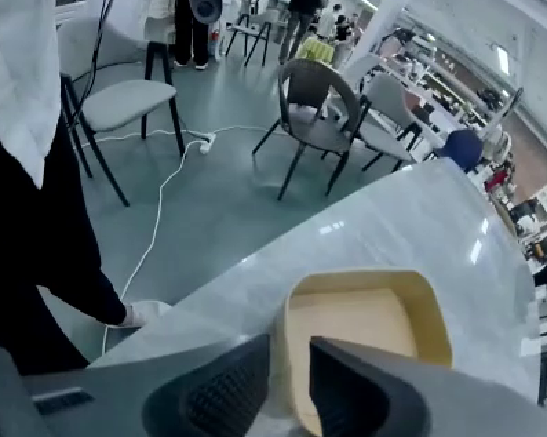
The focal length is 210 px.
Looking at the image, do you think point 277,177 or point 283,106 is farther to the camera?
point 277,177

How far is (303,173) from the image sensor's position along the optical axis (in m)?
1.473

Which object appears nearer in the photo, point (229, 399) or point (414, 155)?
point (229, 399)

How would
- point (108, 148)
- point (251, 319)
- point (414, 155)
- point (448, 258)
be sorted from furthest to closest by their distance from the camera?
point (414, 155)
point (108, 148)
point (448, 258)
point (251, 319)

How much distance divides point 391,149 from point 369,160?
2.336 feet

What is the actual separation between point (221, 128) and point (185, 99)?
52.5cm

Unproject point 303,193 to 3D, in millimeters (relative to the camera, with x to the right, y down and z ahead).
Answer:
(197, -164, 1349)

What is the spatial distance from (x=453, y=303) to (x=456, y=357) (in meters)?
0.081

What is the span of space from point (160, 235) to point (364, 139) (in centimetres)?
125.7

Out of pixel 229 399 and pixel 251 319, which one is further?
pixel 251 319

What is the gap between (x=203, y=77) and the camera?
1966 millimetres

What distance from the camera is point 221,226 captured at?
1032 millimetres

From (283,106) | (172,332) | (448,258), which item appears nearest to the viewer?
(172,332)

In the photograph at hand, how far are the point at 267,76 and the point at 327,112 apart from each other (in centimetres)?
96.0

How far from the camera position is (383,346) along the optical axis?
163 mm

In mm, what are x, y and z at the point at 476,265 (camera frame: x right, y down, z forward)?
(411, 90, 305)

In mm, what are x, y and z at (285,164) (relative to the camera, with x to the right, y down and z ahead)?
(85, -385, 1463)

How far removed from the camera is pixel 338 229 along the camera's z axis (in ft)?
0.795

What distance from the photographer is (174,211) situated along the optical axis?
100.5cm

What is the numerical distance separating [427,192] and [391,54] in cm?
343.9

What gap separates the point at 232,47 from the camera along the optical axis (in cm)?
294.0

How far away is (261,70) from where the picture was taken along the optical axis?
8.225 ft

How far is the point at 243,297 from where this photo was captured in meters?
0.167
